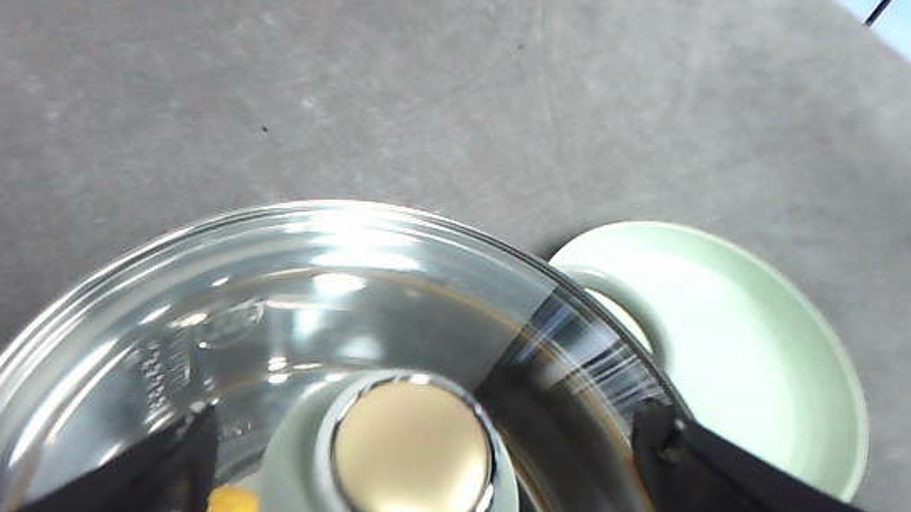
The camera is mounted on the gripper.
**Question:** What's the left-right separation from the fingertips to the knob?
**Answer:** 6 millimeters to the left

**Question:** I'd like to know the vertical offset, gripper frame, from my fingers' line to the knob.
**Answer:** 41 millimeters down

**Question:** How far should I advance the hand so its fingertips are level with the knob?
**Answer:** approx. 43 millimeters

